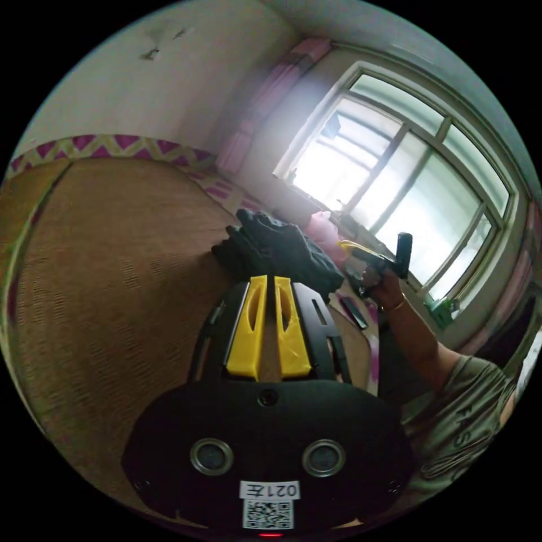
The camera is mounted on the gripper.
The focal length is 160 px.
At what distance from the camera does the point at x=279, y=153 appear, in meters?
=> It's 1.261 m away.
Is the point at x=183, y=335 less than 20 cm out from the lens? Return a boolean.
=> False
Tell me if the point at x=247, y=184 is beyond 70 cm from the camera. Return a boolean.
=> True
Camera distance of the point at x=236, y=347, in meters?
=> Approximately 0.070 m.
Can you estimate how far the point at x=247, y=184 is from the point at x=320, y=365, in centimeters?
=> I'd say 175.3 cm.
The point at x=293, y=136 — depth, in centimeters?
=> The point at x=293, y=136 sits about 113.9 cm away.
